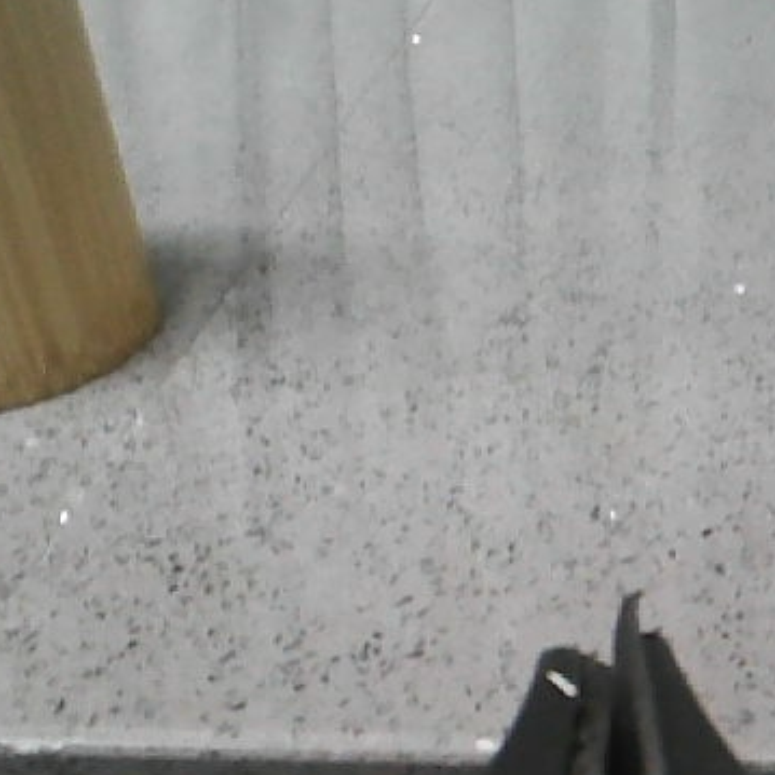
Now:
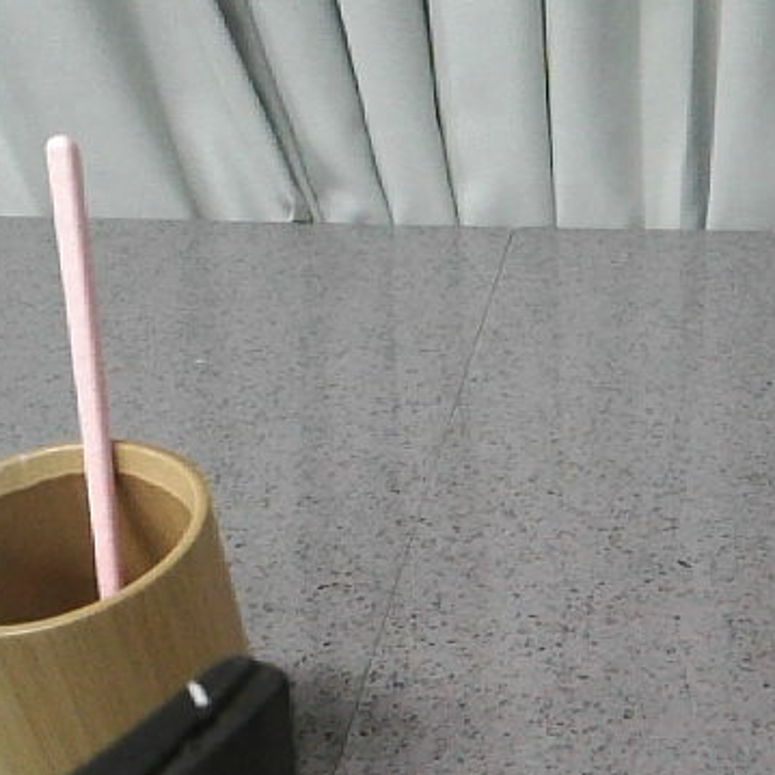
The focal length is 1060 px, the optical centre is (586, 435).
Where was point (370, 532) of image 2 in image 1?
[283, 139]
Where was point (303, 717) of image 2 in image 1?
[189, 260]
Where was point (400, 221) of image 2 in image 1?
out of view
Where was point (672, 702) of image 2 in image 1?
[638, 242]
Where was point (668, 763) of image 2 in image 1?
[633, 283]
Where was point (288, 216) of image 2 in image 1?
out of view
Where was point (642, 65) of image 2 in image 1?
out of view
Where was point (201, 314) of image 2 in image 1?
[106, 10]
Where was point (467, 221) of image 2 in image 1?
out of view
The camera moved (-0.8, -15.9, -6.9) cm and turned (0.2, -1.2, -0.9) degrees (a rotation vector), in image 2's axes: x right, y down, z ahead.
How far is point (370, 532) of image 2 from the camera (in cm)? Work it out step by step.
Same point in image 1: (283, 139)
Lens distortion: small
Corrected for the turn = (283, 139) rotated by (-0.2, 1.2, 0.9) degrees = (312, 140)
Parallax in y = 140 - 532 = -392 px
Pixels from centre = 140 - 435 = -295 px
Depth = (focal length * move down - pixels from centre * move ahead) / parallax = (1060 * (-15.9) - (-295) * (-6.9)) / (-392) = (-16854 - 2035.5) / (-392) = -18889.5 / (-392) = 48.2 cm
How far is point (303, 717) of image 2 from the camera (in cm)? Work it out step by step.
Same point in image 1: (189, 260)
Lens distortion: small
Corrected for the turn = (189, 260) rotated by (-0.2, 1.2, 0.9) degrees = (217, 259)
Parallax in y = 259 - 717 = -458 px
Pixels from centre = 259 - 435 = -176 px
Depth = (focal length * move down - pixels from centre * move ahead) / parallax = (1060 * (-15.9) - (-176) * (-6.9)) / (-458) = (-16854 - 1214.4) / (-458) = -18068.4 / (-458) = 39.5 cm
